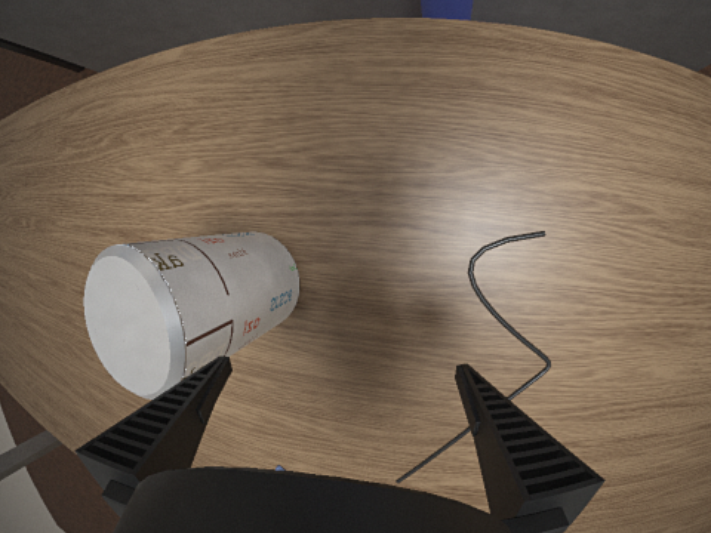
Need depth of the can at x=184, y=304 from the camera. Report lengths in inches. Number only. 4.6
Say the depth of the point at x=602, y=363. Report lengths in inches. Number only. 7.4
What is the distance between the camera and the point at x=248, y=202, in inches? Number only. 9.0
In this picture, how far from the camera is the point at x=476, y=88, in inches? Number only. 7.3
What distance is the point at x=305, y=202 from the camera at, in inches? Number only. 8.6
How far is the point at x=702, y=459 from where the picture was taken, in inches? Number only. 6.7
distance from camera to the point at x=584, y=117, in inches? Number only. 6.7
